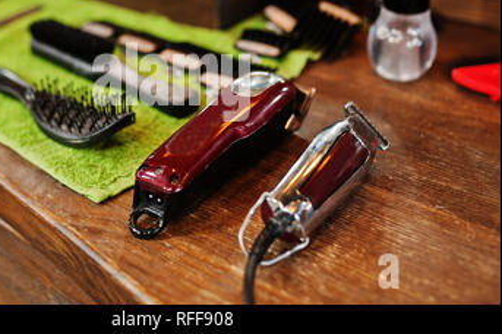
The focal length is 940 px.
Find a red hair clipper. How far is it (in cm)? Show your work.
Position in the image: (312, 189)
Endpoints: (245, 301), (368, 120)
Size in the image = sqrt((368 - 245)^2 + (301 - 120)^2) = 219 px
True size ≈ 13.1 cm
Depth = focal length * true size / size in the image = 940 * 13.1 / 219 = 56.2 cm
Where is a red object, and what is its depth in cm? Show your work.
Position in the image: (205, 150)
Endpoints: (129, 217), (289, 81)
Size in the image = sqrt((289 - 129)^2 + (217 - 81)^2) = 210 px
True size ≈ 13.1 cm
Depth = focal length * true size / size in the image = 940 * 13.1 / 210 = 58.6 cm
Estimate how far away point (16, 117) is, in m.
0.703
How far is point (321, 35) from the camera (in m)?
0.775
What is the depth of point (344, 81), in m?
0.724
